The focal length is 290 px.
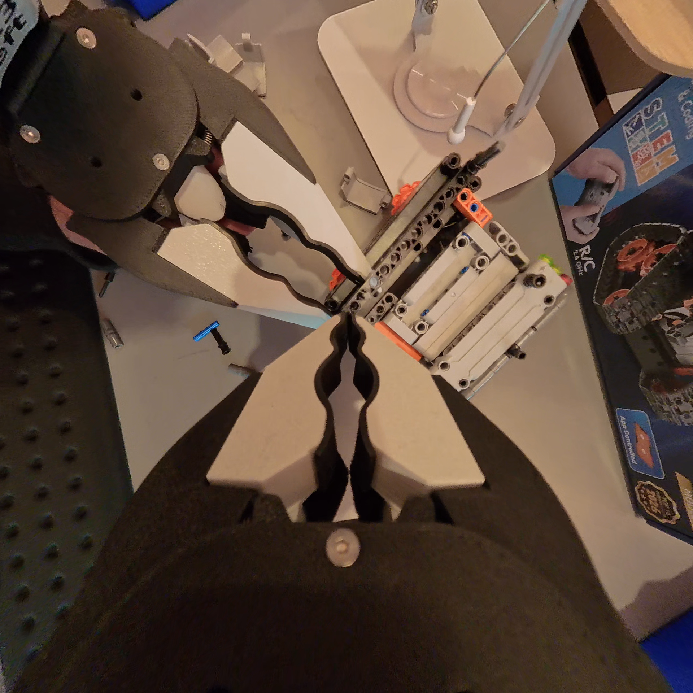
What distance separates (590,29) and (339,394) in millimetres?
451

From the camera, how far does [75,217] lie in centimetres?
12.1

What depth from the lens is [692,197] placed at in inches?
7.13

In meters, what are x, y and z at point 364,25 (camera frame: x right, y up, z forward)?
(0.017, 0.314, 0.284)

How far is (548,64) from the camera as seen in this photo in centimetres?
20.1

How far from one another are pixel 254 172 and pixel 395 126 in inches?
8.38

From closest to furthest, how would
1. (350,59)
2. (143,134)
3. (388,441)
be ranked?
(388,441) < (143,134) < (350,59)

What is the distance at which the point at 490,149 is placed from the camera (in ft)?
0.454

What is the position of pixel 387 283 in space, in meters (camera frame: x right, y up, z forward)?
(0.023, 0.036, 0.165)

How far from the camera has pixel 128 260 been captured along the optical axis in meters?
0.128

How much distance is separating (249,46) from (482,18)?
0.231m

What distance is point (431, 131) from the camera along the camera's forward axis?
0.277 metres

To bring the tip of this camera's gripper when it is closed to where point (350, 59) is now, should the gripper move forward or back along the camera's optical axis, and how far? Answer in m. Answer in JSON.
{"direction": "forward", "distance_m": 0.128}

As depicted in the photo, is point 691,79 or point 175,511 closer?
point 175,511

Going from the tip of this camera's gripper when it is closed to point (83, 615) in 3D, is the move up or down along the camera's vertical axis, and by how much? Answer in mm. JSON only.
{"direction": "down", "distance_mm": 56}

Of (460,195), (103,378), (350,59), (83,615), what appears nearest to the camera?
(83,615)

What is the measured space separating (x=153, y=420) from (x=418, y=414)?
0.812 ft

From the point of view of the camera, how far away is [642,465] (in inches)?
9.37

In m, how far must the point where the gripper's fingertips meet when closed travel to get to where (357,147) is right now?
0.213

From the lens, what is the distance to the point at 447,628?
0.135ft

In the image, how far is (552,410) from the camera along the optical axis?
0.260 metres

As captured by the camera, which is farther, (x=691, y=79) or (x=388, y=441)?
(x=691, y=79)

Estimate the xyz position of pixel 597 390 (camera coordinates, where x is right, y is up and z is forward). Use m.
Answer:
(0.227, -0.040, 0.263)

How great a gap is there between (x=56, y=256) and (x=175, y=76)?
0.212 meters

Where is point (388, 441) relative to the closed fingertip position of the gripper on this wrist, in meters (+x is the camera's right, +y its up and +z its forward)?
(0.010, -0.039, -0.080)

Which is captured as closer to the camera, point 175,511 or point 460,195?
point 175,511

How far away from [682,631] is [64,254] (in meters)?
0.591
